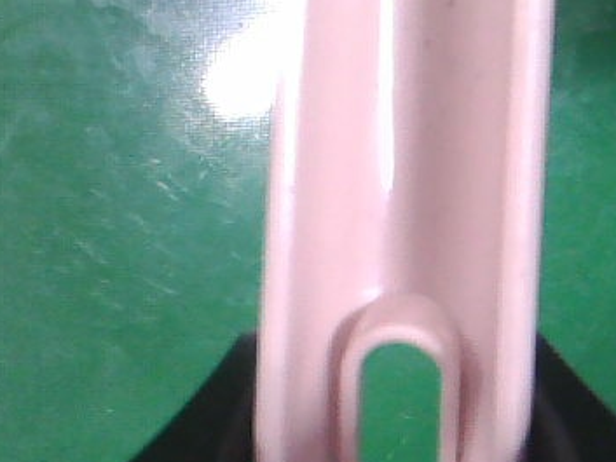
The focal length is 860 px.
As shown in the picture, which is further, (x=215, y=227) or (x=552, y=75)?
(x=215, y=227)

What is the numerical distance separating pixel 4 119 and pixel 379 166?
15.4 cm

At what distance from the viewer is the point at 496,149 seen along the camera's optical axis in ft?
0.346

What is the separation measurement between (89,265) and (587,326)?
141mm

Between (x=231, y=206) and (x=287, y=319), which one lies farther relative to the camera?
(x=231, y=206)

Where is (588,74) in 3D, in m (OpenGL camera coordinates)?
(0.065, 0.036, -0.193)

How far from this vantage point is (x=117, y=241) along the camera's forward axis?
25.1cm

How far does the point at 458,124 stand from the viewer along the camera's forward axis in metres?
0.111

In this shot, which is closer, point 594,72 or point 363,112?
point 363,112

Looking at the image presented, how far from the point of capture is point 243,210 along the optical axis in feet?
0.773

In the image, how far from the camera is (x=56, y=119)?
0.235 m

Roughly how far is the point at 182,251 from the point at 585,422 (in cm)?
17.2

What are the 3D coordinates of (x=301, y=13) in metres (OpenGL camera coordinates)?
(-0.001, 0.027, -0.108)

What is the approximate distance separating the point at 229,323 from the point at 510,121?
0.165 meters

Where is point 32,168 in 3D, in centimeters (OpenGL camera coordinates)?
(-7.5, 1.8, -24.5)

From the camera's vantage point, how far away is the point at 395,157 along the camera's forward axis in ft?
0.383

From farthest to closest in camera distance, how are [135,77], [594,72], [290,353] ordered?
[135,77]
[594,72]
[290,353]

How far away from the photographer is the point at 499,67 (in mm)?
106

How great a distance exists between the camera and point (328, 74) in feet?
0.364

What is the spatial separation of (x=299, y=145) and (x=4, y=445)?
0.234 m

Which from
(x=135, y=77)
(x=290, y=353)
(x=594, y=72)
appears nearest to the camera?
(x=290, y=353)

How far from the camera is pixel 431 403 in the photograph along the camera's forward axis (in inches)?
8.73
